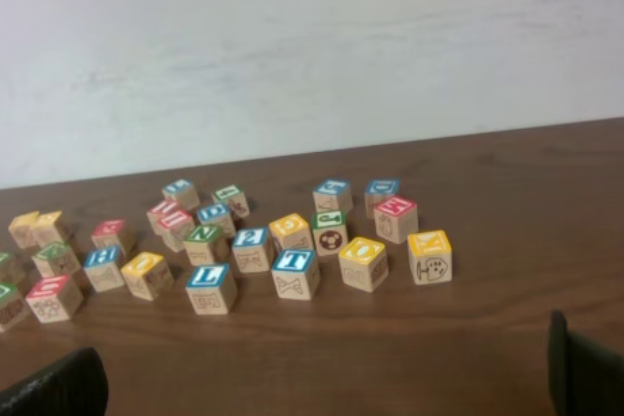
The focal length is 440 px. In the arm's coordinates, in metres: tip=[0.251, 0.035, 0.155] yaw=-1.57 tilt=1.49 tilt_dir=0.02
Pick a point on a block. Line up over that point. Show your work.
Block: at (364, 267)
Going straight down, the gripper lands: below the image
Gap right in the image ~ 0.013 m
Gap up in the image ~ 0.222 m
Image right, in the arm's axes = (cos(yaw), sin(yaw)) = (cos(-1.57), sin(-1.57)) = (0.001, -1.000)
Image up, in the arm's axes = (-sin(yaw), cos(yaw)) = (1.000, 0.001)
Move = gap right * image right + gap up * image up = 0.013 * (0.001, -1.000) + 0.222 * (1.000, 0.001) = (0.222, -0.013) m
Target = tip + move = (0.251, 0.035) + (0.222, -0.013) = (0.473, 0.022) m
Length of the move = sqrt(0.222**2 + (-0.013)**2) = 0.222 m
Lined up to begin with (within 0.02 m)? 0.222 >= 0.02, so no
